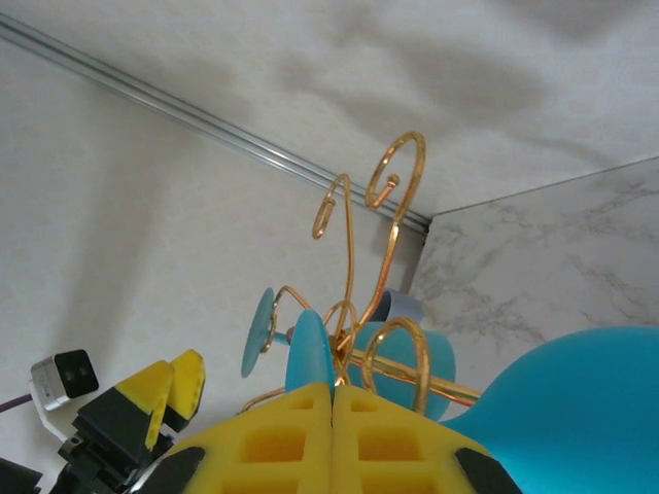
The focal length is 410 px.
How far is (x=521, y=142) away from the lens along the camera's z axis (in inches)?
19.72

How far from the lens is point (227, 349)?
775 mm

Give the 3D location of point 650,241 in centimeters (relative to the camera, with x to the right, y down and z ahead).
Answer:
(33.1, -0.9, 41.4)

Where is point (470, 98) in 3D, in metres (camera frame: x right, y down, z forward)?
(0.158, -0.171, 0.453)

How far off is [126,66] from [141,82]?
4.4 cm

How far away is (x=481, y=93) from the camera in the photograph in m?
0.44

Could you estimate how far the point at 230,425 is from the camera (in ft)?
0.23

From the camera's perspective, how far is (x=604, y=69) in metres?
0.35

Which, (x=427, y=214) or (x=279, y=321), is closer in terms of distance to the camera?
(x=279, y=321)

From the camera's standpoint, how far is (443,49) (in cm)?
39.5

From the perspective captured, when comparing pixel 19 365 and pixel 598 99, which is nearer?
pixel 598 99

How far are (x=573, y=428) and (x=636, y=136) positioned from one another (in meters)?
0.43

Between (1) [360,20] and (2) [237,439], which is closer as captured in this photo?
(2) [237,439]

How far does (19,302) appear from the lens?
26.11 inches

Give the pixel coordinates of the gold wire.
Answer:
(422,362)

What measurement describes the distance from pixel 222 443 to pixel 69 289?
0.76 meters

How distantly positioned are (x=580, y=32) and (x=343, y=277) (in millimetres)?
617

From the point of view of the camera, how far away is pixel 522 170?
0.56 meters
